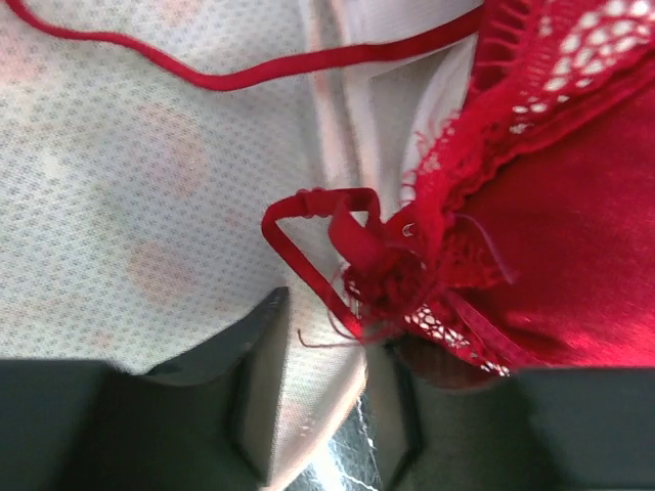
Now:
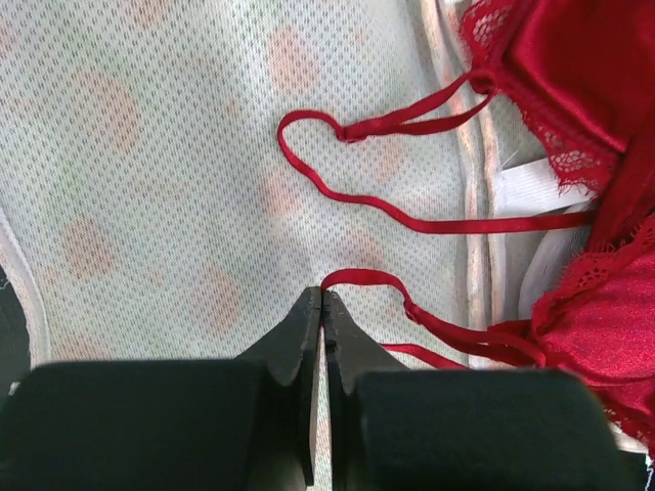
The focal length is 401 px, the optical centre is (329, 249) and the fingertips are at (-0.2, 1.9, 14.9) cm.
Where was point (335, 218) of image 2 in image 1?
[112, 85]
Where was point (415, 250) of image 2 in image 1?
[248, 127]
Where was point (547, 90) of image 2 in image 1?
out of view
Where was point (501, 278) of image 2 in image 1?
[373, 157]
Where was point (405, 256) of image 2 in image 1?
[238, 138]
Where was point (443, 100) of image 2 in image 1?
out of view
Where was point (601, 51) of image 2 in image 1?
out of view
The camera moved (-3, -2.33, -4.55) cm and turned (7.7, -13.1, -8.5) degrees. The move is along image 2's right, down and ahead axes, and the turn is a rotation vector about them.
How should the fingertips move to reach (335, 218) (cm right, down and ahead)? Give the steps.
In image 1: (112, 85)
Lens distortion: small
Without the rotation = (112, 85) rotated by (-7.7, 13.1, 8.5) degrees = (245, 136)
Shift in x = 245 - 335 = -90 px
Pixels from centre = 245 - 329 = -84 px
Depth = (focal length · move right - pixels from centre · move ahead) / shift = (401 · (-3) - (-84) · (-4.55)) / (-90) = (-1203 - 382.2) / (-90) = -1585.2 / (-90) = 17.6 cm
Right of the camera = (x - centre x) · depth / focal length = (335 - 329) · 17.6 / 401 = 0.3 cm
Down from the camera = (y - centre y) · depth / focal length = (218 - 249) · 17.6 / 401 = -1.4 cm
From the fingertips = (right, down, depth) - fingertips = (0.3, -1.4, 17.6) - (-0.2, 1.9, 14.9) = (0.5, -3.3, 2.7) cm
Between the fingers? no
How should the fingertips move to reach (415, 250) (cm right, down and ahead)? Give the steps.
In image 1: (248, 127)
Lens distortion: small
Without the rotation = (248, 127) rotated by (-7.7, 13.1, 8.5) degrees = (356, 182)
Shift in y = 182 - 250 = -68 px
Pixels from centre = 182 - 249 = -67 px
Depth = (focal length · move down - pixels from centre · move ahead) / shift = (401 · (-2.33) - (-67) · (-4.55)) / (-68) = (-934.33 - 304.85) / (-68) = -1239.18 / (-68) = 18.2 cm
Right of the camera = (x - centre x) · depth / focal length = (415 - 329) · 18.2 / 401 = 3.9 cm
Down from the camera = (y - centre y) · depth / focal length = (250 - 249) · 18.2 / 401 = 0.0 cm
From the fingertips = (right, down, depth) - fingertips = (3.9, 0.0, 18.2) - (-0.2, 1.9, 14.9) = (4.1, -1.9, 3.3) cm
Between the fingers? no
